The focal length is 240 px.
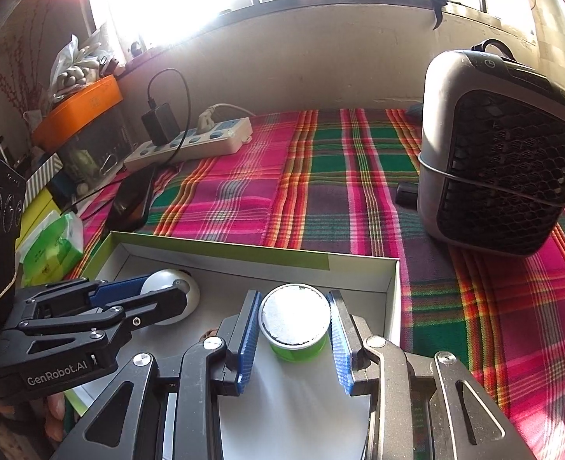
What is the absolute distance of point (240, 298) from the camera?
15.4 cm

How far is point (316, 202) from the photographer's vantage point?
20.7 centimetres

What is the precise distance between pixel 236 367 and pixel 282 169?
22.0 cm

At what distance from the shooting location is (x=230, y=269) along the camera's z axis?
16.3 centimetres

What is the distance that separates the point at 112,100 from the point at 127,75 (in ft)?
0.242

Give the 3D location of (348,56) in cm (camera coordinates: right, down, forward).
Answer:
(10.8, -29.5, 31.8)

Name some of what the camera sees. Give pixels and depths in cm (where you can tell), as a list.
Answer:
- toy (155, 281): 14.9 cm
- green tissue pack (52, 244)
- white lid (295, 318): 10.6 cm

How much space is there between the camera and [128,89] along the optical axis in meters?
0.410

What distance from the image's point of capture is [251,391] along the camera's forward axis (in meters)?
0.110

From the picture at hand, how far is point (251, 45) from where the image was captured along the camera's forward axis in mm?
335

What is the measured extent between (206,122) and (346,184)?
0.253 meters

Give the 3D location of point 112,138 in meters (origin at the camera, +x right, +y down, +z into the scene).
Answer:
(-0.410, -0.222, 0.439)

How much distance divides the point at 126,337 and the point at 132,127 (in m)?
0.580

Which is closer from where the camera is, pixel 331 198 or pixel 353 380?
pixel 353 380

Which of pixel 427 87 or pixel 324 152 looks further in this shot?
pixel 324 152

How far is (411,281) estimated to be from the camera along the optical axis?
13.6 centimetres

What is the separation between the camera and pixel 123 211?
26.5 centimetres

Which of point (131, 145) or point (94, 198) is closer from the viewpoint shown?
point (94, 198)
